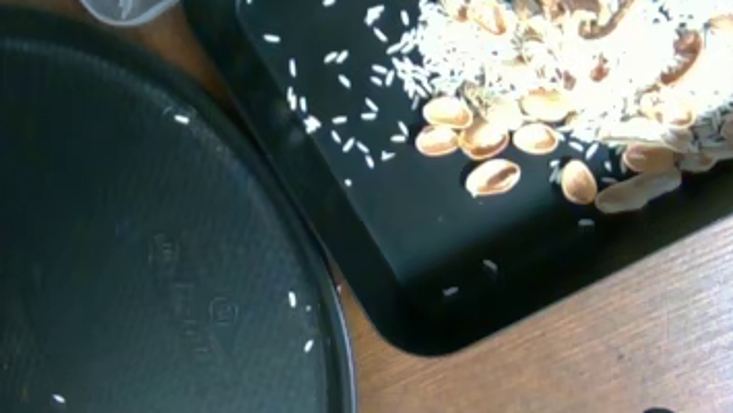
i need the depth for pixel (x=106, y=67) 300 mm
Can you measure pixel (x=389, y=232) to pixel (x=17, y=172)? 186 mm
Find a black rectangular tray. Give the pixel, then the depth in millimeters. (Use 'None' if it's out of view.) (x=335, y=178), 299 mm
